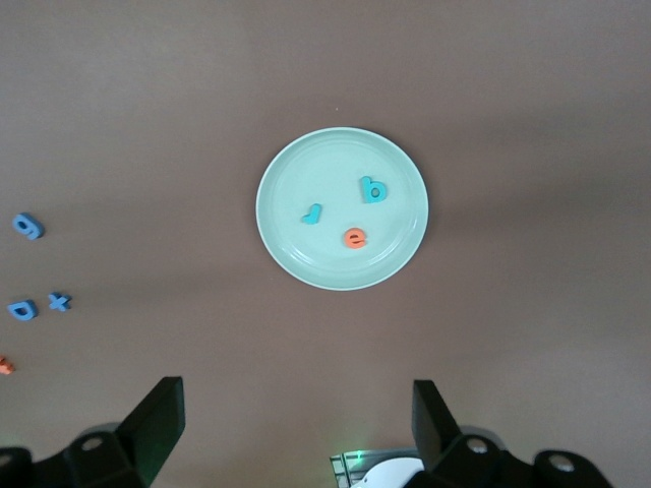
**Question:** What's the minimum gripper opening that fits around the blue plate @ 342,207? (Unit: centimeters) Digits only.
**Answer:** 20

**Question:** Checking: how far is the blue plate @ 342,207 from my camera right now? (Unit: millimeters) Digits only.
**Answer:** 474

